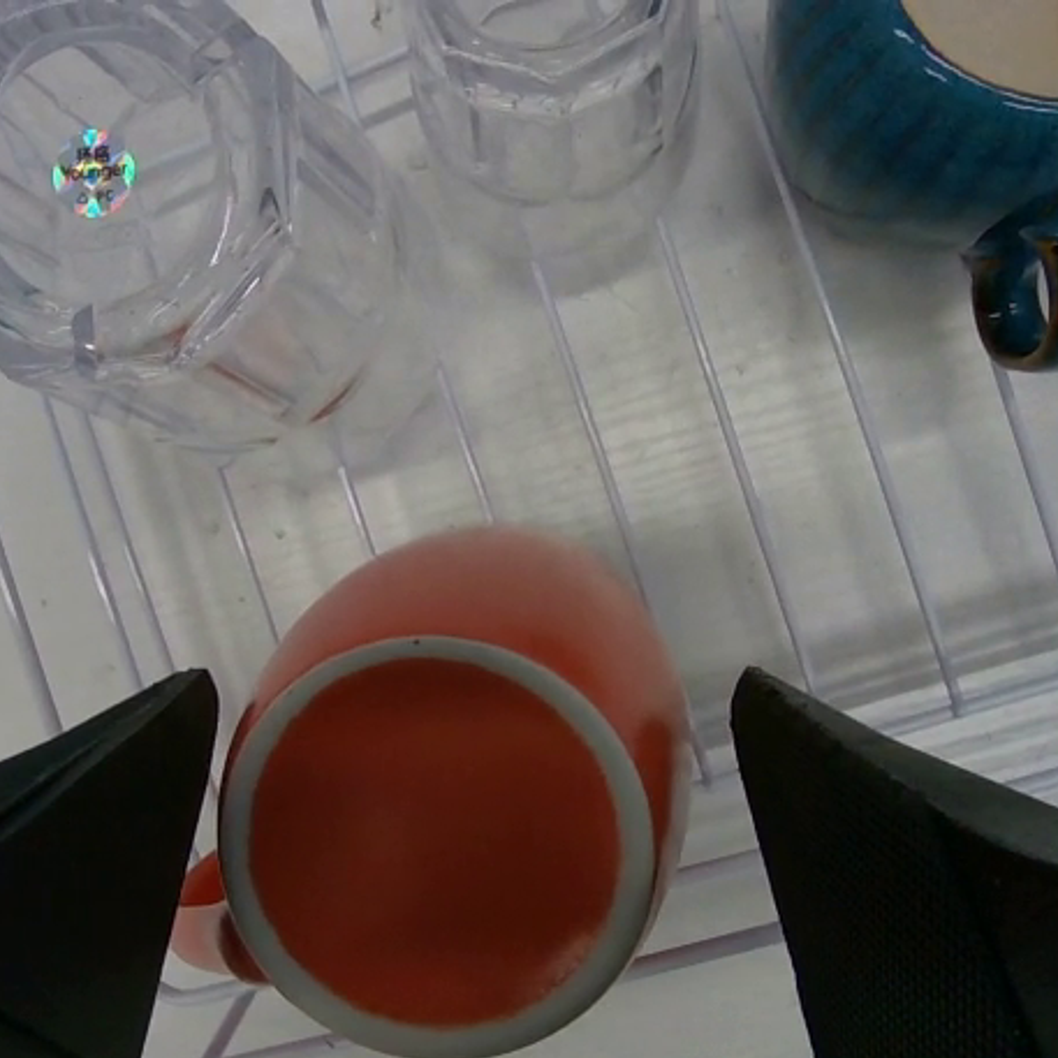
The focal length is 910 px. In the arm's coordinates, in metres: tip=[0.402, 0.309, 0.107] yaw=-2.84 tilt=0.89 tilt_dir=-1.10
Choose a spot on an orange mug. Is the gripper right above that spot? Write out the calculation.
Orange mug: pixel (454, 781)
Spot straight below the gripper: (468, 679)
Error right in the picture ≈ 0.006 m
Error up in the picture ≈ -0.009 m
Picture right, in the arm's axes = (cos(yaw), sin(yaw)) = (cos(-2.84), sin(-2.84)) = (-0.955, -0.297)
Picture up, in the arm's axes = (-sin(yaw), cos(yaw)) = (0.297, -0.955)
Move = error right × picture right + error up × picture up = 0.006 × (-0.955, -0.297) + (-0.009) × (0.297, -0.955) = (-0.008, 0.007) m
Goal = tip + move = (0.402, 0.309) + (-0.008, 0.007) = (0.394, 0.316) m
Length of the move = √((-0.008)² + 0.007²) = 0.011 m
Lined up (within 0.02 m)? 0.011 < 0.02, so yes
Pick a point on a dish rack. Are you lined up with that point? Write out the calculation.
Dish rack: pixel (765, 410)
Spot straight below the gripper: (468, 679)
Error right in the picture ≈ 0.056 m
Error up in the picture ≈ 0.058 m
Picture right, in the arm's axes = (cos(yaw), sin(yaw)) = (cos(-2.84), sin(-2.84)) = (-0.955, -0.297)
Picture up, in the arm's axes = (-sin(yaw), cos(yaw)) = (0.297, -0.955)
Move = error right × picture right + error up × picture up = 0.056 × (-0.955, -0.297) + 0.058 × (0.297, -0.955) = (-0.036, -0.072) m
Goal = tip + move = (0.402, 0.309) + (-0.036, -0.072) = (0.366, 0.237) m
Length of the move = √((-0.036)² + (-0.072)²) = 0.080 m
Lined up (within 0.02 m)? 0.080 ≥ 0.02, so no
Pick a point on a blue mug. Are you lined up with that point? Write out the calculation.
Blue mug: pixel (917, 149)
Spot straight below the gripper: (468, 679)
Error right in the picture ≈ 0.074 m
Error up in the picture ≈ 0.089 m
Picture right, in the arm's axes = (cos(yaw), sin(yaw)) = (cos(-2.84), sin(-2.84)) = (-0.955, -0.297)
Picture up, in the arm's axes = (-sin(yaw), cos(yaw)) = (0.297, -0.955)
Move = error right × picture right + error up × picture up = 0.074 × (-0.955, -0.297) + 0.089 × (0.297, -0.955) = (-0.044, -0.107) m
Goal = tip + move = (0.402, 0.309) + (-0.044, -0.107) = (0.358, 0.202) m
Length of the move = √((-0.044)² + (-0.107)²) = 0.116 m
Lined up (within 0.02 m)? 0.116 ≥ 0.02, so no
